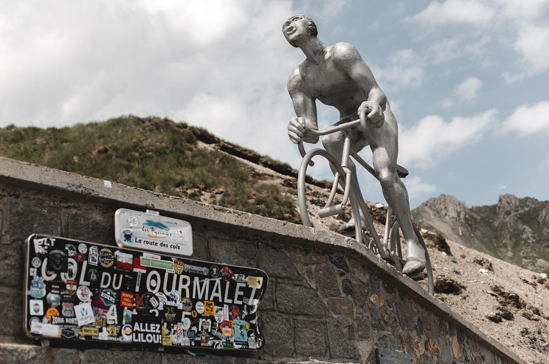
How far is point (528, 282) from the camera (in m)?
11.84
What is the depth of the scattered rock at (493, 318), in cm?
951.6
